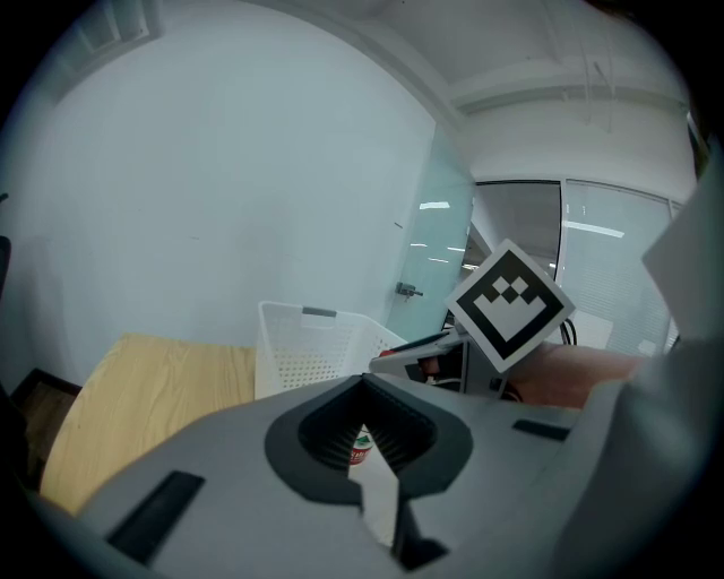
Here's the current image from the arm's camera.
The camera sees pixel (x=434, y=303) at a depth of 148cm.
Depth comparison of pixel (x=342, y=251) and pixel (x=413, y=206): the farther is pixel (x=413, y=206).
In this photo, of pixel (x=347, y=321) and pixel (x=412, y=156), the more distant one is pixel (x=412, y=156).
The z-distance from the camera to pixel (x=431, y=299) is 144cm.
The distance separating pixel (x=342, y=251) and pixel (x=431, y=299) is roughly 94cm.
The depth of pixel (x=215, y=321) is 63cm.
